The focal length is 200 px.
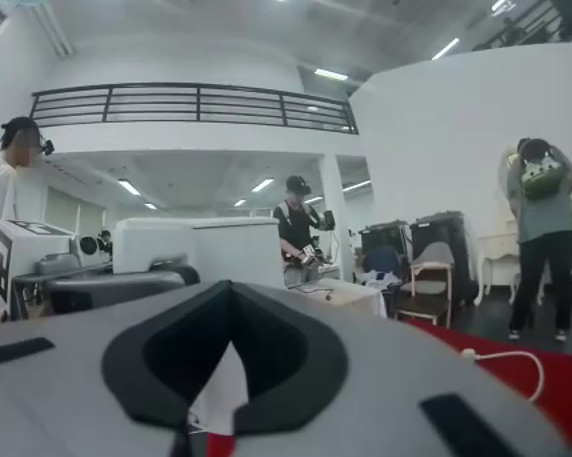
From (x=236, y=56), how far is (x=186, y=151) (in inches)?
81.54

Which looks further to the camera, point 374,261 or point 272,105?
point 272,105

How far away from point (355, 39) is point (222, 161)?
3.94 metres

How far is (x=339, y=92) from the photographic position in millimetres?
3536

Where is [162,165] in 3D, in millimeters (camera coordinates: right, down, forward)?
(-2103, -1031, 2903)

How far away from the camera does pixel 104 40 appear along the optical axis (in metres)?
1.63

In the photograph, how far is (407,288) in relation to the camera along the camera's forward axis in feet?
5.65

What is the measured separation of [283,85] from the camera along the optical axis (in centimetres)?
297.7

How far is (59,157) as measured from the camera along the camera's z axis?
166.8cm

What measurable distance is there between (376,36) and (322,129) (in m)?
3.00

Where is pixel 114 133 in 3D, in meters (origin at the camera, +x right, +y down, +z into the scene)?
(-2.284, -1.215, 1.885)

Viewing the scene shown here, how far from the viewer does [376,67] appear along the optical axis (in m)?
3.80

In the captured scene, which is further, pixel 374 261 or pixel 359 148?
pixel 359 148

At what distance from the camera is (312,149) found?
2.92 meters

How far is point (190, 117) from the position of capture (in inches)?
94.27

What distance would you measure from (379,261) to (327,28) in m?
4.28

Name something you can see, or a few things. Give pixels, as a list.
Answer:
- white box (198,245)

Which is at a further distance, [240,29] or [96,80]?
[240,29]
